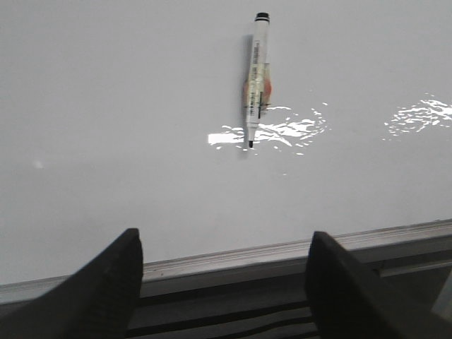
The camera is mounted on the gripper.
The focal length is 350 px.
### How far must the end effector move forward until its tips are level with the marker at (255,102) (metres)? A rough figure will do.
0.25 m

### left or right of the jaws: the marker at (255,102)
Right

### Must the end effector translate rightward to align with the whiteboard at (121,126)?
Nope

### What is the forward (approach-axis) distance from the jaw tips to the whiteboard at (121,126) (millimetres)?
256 mm

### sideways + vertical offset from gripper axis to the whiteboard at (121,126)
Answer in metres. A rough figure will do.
Left 0.11 m, down 0.03 m

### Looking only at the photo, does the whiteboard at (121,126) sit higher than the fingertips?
Yep

